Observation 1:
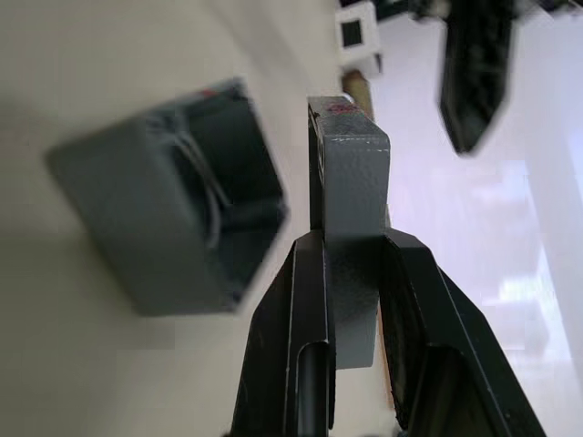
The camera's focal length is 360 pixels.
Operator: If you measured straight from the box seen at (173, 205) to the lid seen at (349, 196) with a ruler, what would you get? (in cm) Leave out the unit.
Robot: 5.0
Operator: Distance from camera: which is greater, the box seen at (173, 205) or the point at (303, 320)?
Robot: box seen at (173, 205)
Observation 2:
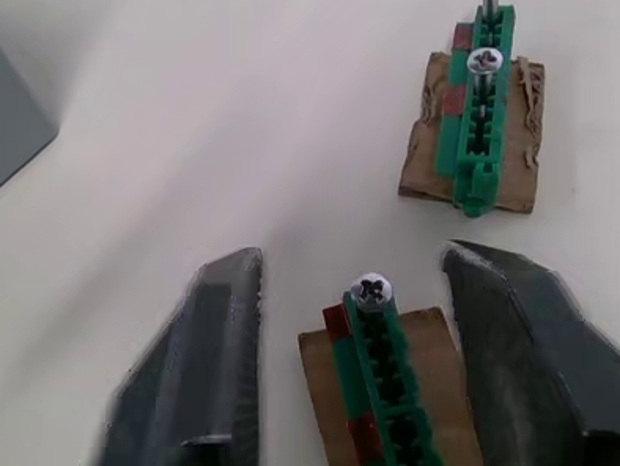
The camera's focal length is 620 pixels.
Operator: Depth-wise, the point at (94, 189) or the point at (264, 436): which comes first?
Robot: point at (264, 436)
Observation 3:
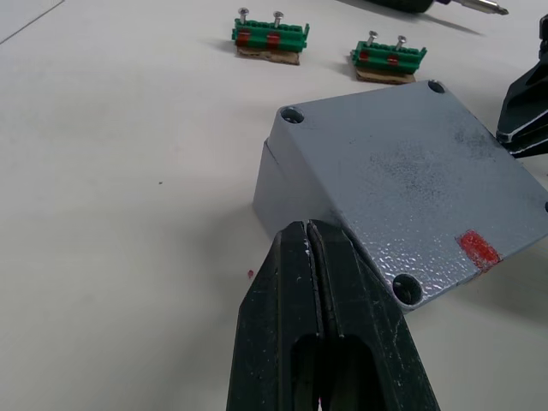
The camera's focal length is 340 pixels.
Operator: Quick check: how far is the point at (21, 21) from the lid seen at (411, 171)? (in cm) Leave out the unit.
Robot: 23.8
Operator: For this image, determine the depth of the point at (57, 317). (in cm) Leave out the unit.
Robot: 11.5
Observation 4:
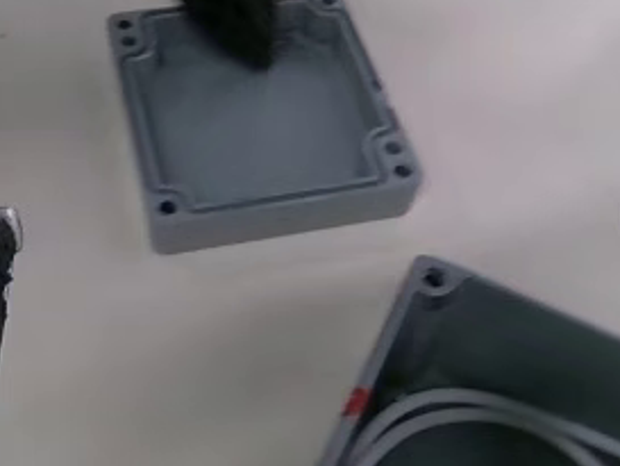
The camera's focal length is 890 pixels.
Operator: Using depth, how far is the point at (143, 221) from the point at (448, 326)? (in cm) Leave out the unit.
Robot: 8.0
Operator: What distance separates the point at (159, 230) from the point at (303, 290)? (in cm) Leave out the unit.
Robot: 3.7
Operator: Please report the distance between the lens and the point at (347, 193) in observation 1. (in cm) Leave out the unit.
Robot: 8.5
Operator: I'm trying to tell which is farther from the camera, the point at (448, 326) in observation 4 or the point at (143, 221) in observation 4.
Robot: point at (143, 221) in observation 4
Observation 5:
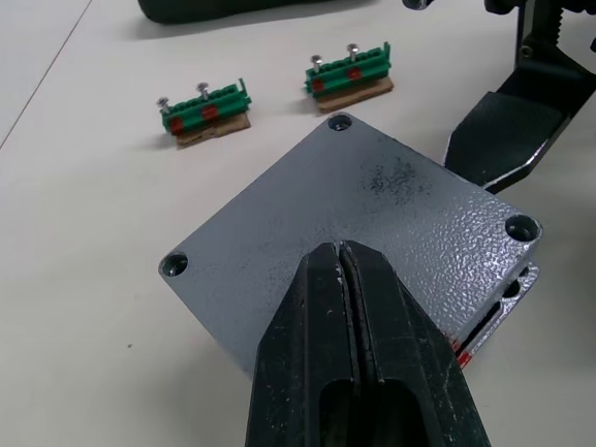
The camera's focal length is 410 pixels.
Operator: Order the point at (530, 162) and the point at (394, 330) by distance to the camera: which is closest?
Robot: point at (394, 330)
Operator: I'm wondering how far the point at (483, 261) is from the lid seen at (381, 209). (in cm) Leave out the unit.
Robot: 3.0
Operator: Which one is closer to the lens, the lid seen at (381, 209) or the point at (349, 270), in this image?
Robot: point at (349, 270)
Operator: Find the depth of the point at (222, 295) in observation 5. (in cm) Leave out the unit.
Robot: 10.9
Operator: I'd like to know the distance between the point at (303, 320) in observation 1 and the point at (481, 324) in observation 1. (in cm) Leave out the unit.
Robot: 3.1
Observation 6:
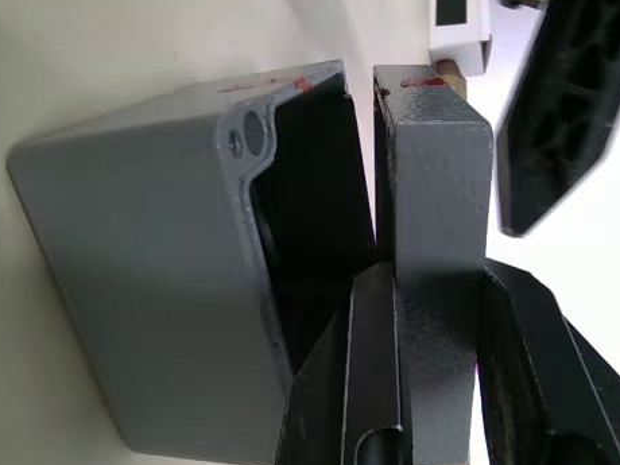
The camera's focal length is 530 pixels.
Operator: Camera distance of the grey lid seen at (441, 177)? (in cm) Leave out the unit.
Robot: 8.1
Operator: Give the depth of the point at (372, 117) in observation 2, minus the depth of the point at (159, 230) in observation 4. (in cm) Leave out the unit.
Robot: -7.5
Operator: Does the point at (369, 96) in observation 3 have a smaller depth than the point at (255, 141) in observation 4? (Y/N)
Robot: Y
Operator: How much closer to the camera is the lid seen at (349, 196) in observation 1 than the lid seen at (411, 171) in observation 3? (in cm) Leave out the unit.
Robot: 2.4
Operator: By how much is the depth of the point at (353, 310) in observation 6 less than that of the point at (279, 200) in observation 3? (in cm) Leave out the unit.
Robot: 4.3
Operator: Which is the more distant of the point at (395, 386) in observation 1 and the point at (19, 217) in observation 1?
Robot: point at (19, 217) in observation 1
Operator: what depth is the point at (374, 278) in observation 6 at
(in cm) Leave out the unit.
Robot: 9.0
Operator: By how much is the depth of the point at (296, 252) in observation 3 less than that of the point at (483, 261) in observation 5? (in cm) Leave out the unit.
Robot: 2.0
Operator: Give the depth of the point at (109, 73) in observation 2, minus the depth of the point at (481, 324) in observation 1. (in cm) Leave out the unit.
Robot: 8.5
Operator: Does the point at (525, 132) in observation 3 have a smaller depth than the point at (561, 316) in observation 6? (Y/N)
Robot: N
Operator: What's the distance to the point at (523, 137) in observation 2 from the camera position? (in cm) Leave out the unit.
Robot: 12.6
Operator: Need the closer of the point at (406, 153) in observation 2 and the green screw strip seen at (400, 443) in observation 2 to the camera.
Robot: green screw strip seen at (400, 443) in observation 2
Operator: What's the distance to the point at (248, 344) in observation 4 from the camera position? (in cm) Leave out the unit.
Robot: 20.6
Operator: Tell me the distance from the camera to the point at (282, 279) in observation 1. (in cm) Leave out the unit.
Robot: 7.7
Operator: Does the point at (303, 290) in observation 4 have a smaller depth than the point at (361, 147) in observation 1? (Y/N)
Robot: N
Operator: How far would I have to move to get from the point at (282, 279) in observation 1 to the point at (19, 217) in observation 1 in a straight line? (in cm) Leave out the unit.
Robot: 7.0
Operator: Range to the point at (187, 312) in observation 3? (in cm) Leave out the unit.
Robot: 12.4
